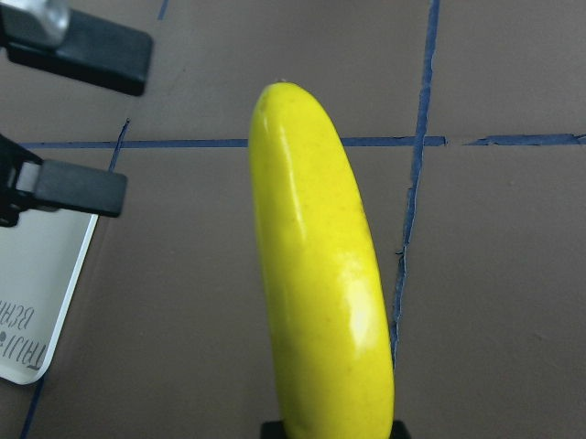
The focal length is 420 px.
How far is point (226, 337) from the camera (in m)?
0.424
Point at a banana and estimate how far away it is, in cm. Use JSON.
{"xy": [328, 326], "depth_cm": 11.8}
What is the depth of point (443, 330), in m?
0.347
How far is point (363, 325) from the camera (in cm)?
11.9
